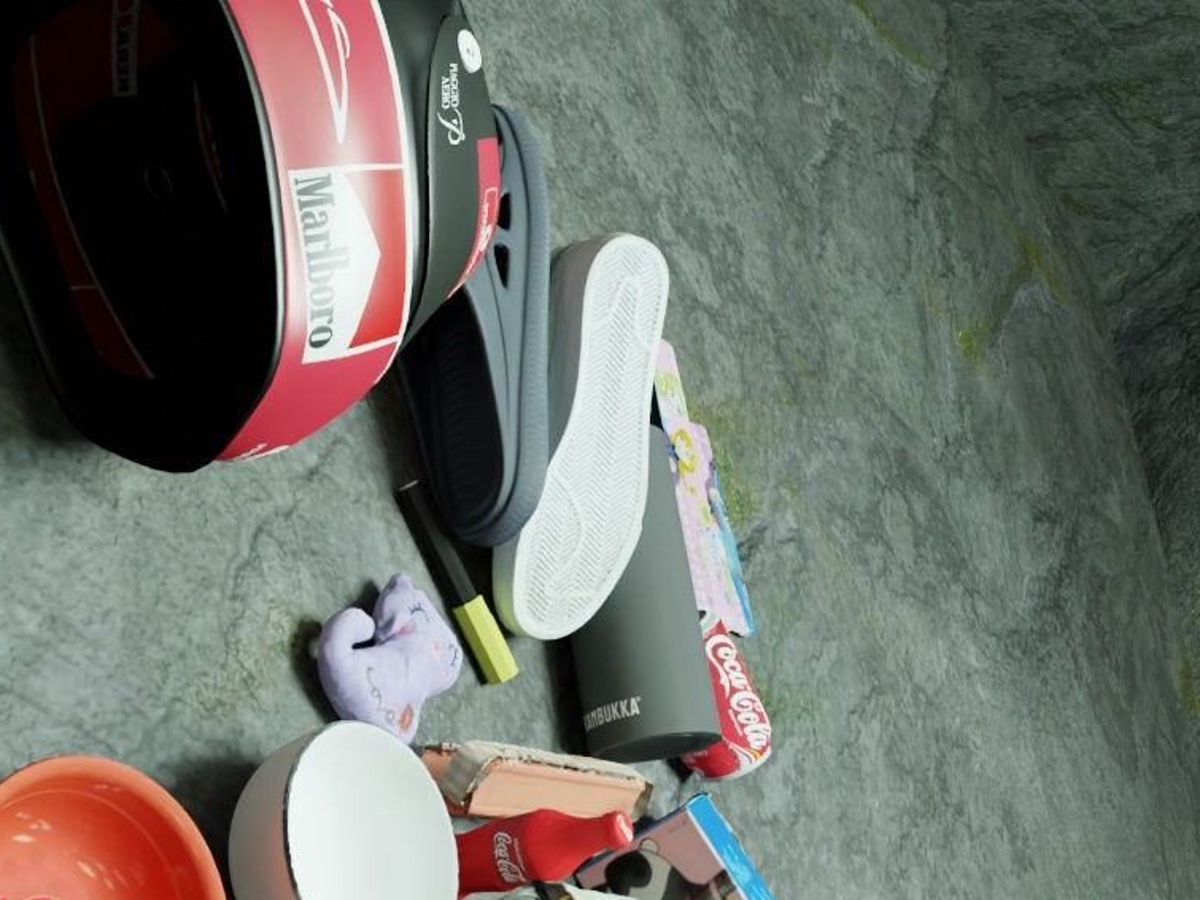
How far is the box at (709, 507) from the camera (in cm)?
109.5
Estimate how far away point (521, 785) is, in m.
0.788
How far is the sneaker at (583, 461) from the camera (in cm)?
87.6
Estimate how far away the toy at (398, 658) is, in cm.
74.5
